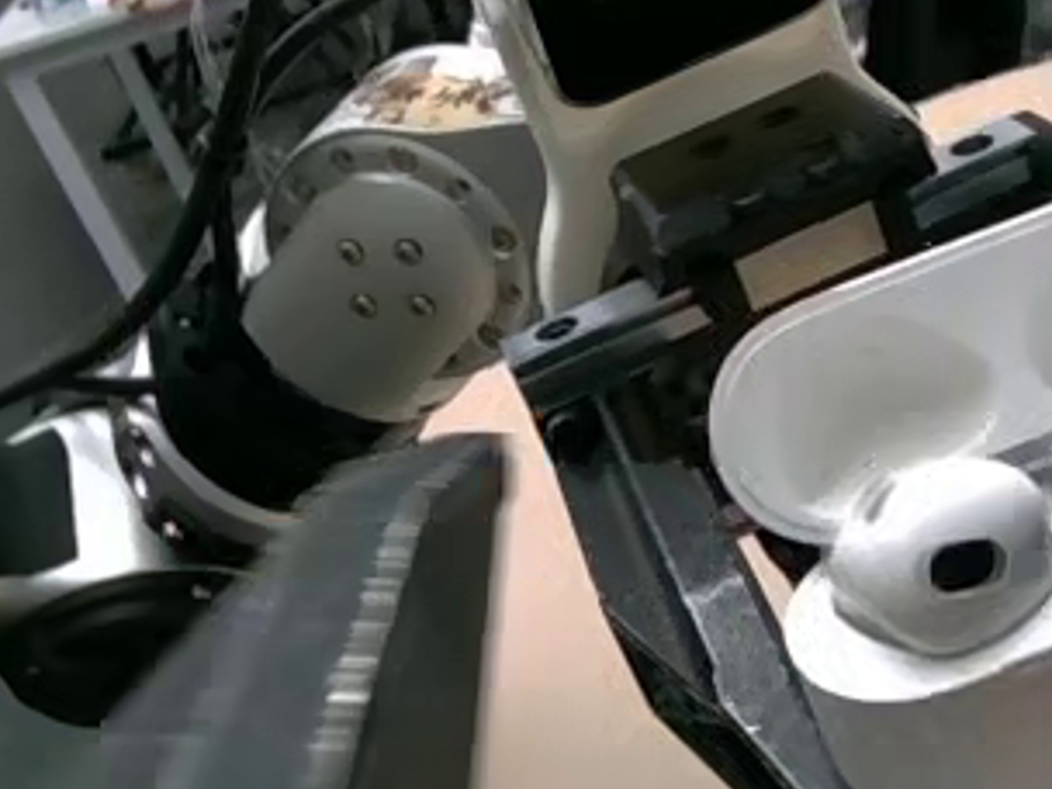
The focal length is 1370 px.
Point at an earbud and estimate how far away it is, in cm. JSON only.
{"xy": [953, 551], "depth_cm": 11.0}
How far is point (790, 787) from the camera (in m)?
0.125
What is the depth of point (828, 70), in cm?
18.7
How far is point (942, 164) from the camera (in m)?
0.174
